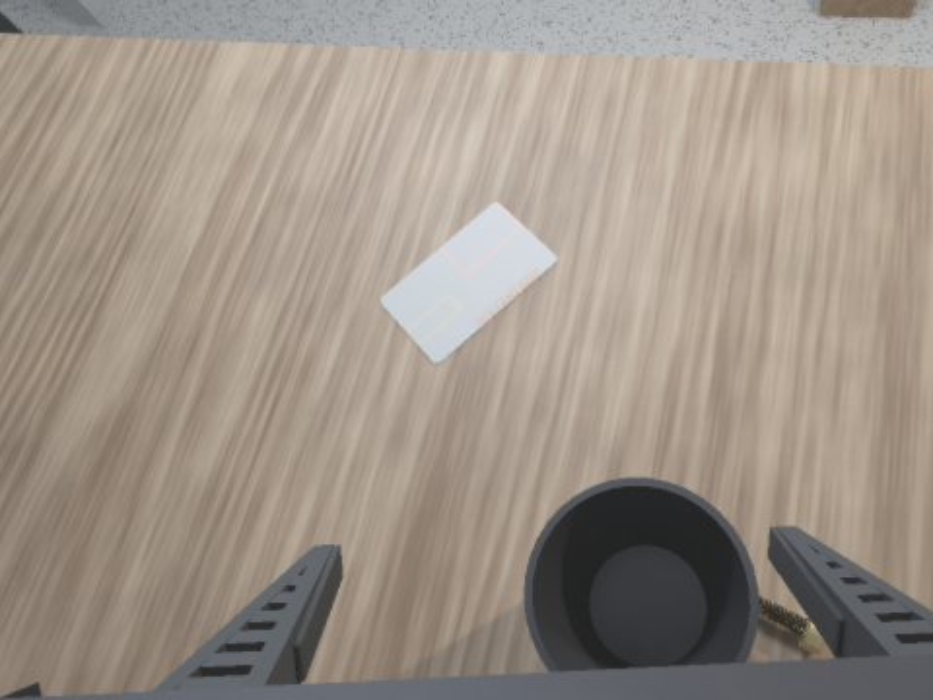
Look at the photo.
- To point the jaws dead-on at the cup at (640, 582), how much should they move horizontally and vertically in the gripper's own frame?
- right: 4.9 centimetres / down: 10.0 centimetres
- For alignment with the bolt at (794, 625), how should the TCP move across and up or down in its own frame?
- right: 10.6 centimetres / down: 10.4 centimetres
- Which side would I find the card at (467, 280) on relative to my fingers, left or right?
- left
